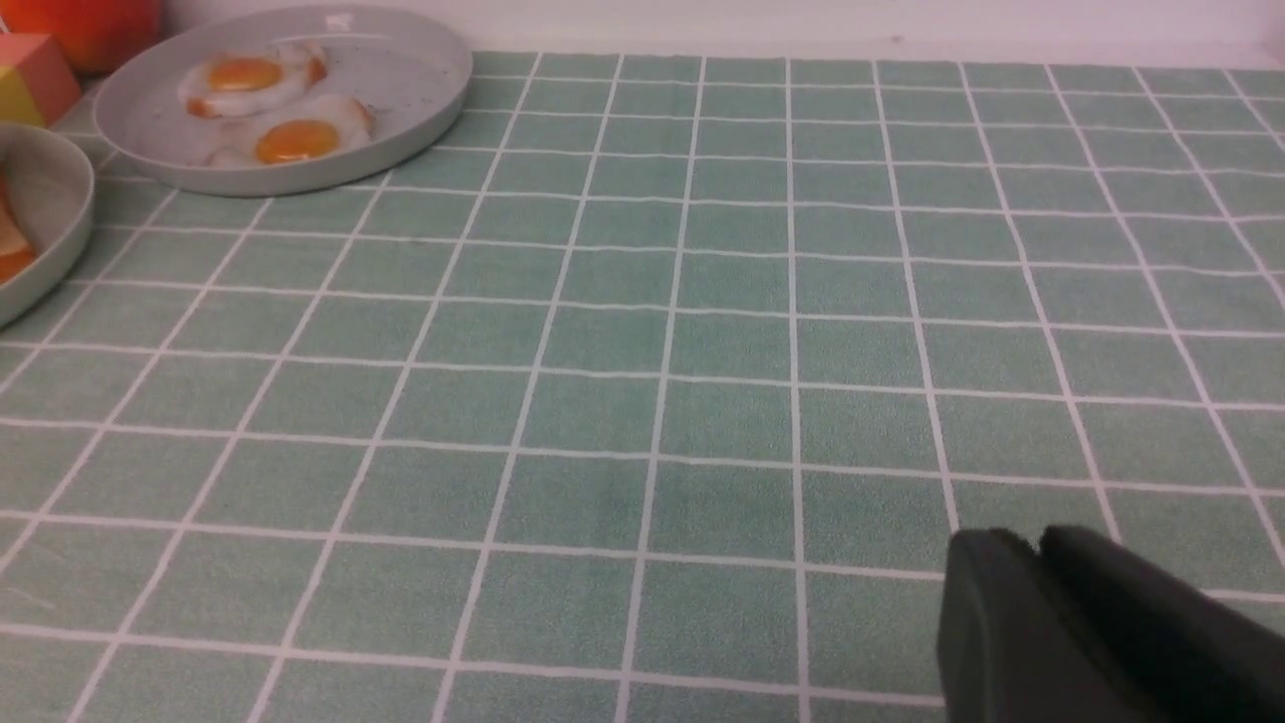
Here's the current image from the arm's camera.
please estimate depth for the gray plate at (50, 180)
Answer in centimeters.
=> Roughly 42.7 cm.
